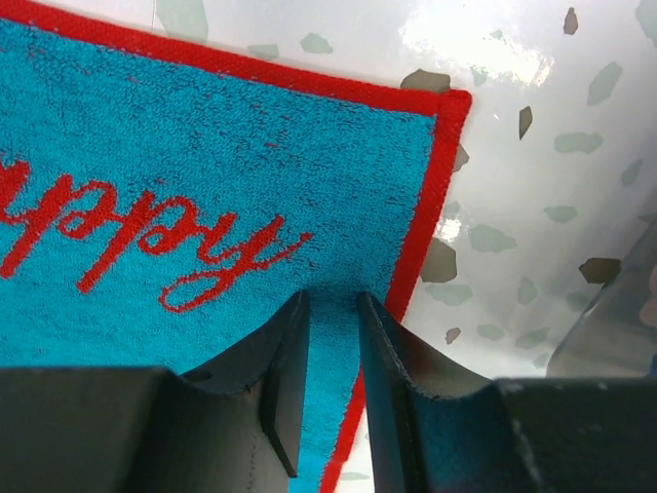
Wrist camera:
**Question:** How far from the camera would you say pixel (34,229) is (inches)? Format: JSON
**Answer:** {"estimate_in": 5.4}

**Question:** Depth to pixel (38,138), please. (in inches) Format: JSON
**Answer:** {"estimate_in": 4.8}

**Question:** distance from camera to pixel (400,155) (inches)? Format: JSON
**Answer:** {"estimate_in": 4.8}

